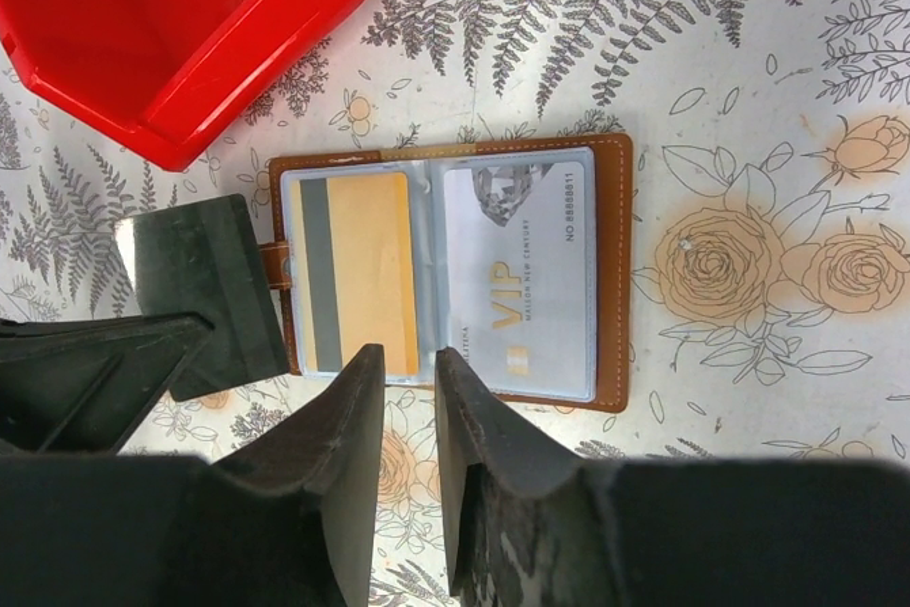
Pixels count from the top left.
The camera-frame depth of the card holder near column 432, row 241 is 23.7 cm.
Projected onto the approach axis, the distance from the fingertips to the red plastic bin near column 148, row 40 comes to 18.9 cm.
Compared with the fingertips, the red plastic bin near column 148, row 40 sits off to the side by 12.6 cm to the left.
